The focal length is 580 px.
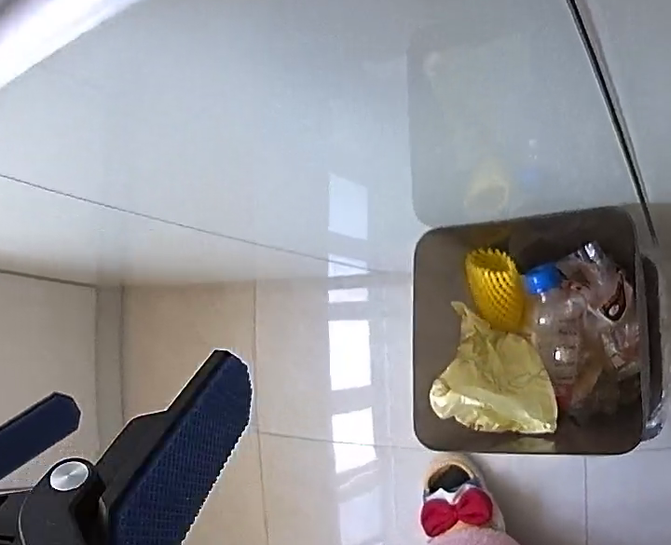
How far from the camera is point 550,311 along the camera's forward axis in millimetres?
505

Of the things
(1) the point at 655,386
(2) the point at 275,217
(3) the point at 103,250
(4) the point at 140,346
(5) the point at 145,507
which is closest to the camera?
(5) the point at 145,507

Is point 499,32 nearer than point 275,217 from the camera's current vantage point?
Yes

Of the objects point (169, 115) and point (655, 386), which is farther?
point (655, 386)

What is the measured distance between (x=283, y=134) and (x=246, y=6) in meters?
0.116

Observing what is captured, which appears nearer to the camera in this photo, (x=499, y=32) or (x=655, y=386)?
(x=499, y=32)

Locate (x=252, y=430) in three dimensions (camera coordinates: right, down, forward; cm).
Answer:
(-17.0, 30.4, 107.3)

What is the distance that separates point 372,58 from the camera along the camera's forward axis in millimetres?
195

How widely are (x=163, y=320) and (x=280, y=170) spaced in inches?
38.01

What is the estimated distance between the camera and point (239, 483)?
1.088 m

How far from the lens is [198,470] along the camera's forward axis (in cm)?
9.9

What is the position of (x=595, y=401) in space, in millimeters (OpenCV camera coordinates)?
(240, 130, 497)

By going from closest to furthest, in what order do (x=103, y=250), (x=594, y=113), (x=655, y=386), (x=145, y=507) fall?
(x=145, y=507), (x=594, y=113), (x=655, y=386), (x=103, y=250)

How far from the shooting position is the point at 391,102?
23.4cm

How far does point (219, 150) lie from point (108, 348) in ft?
3.603

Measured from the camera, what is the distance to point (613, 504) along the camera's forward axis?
697mm

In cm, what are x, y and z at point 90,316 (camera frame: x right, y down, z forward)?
(-56.1, 11.1, 121.9)

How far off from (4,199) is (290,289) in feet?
2.083

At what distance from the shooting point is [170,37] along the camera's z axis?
0.586 feet

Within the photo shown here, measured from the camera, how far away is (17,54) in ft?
0.625

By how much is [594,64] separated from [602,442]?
12.36 inches

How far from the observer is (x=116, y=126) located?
26.3cm

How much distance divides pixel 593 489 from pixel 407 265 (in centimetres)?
41.7
